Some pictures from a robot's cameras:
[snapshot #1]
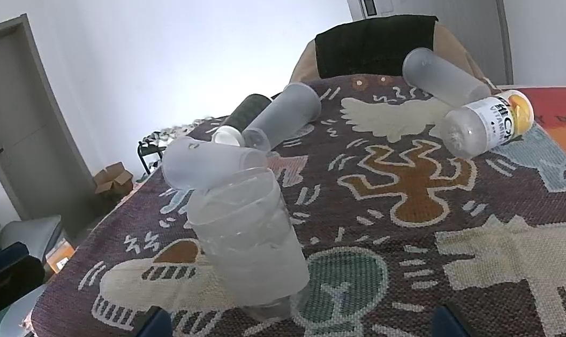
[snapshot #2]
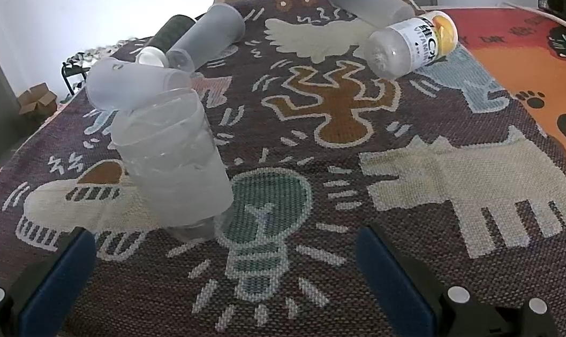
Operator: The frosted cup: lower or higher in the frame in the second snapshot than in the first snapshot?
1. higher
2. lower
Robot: 1
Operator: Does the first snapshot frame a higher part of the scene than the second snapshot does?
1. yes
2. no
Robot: 1
